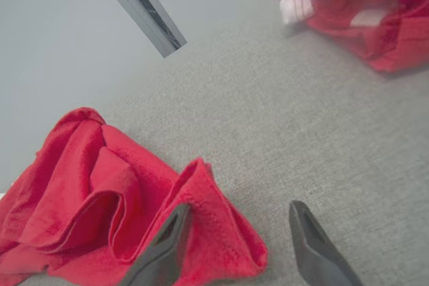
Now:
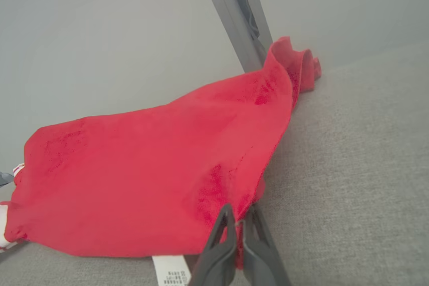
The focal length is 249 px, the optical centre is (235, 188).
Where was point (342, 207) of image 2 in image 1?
[196, 63]
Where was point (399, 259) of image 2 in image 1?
[216, 63]
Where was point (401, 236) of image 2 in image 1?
[217, 58]
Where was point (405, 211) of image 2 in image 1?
[219, 51]
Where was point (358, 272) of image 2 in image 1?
[201, 76]
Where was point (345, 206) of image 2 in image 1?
[197, 62]
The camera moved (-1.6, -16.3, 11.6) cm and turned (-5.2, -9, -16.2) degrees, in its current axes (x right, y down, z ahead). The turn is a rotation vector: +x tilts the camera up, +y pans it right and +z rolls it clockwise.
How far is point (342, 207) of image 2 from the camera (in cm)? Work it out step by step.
Match in image 1: (196, 63)
Lens distortion: small
With the camera's turn undone = (196, 63) rotated by (5.2, 9, 16.2) degrees = (275, 33)
Disparity in y = 33 − 207 = -174 px
Pixels from centre = 33 − 188 = -155 px
Depth = (focal length × move down − pixels from centre × move ahead) / disparity = (249 × (-16.3) − (-155) × 11.6) / (-174) = (-4058.7 − (-1798)) / (-174) = -2260.7 / (-174) = 13.0 cm
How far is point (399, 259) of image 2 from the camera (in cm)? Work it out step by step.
Match in image 1: (216, 63)
Lens distortion: small
With the camera's turn undone = (216, 63) rotated by (5.2, 9, 16.2) degrees = (296, 37)
Disparity in y = 37 − 259 = -222 px
Pixels from centre = 37 − 188 = -151 px
Depth = (focal length × move down − pixels from centre × move ahead) / disparity = (249 × (-16.3) − (-151) × 11.6) / (-222) = (-4058.7 − (-1751.6)) / (-222) = -2307.1 / (-222) = 10.4 cm
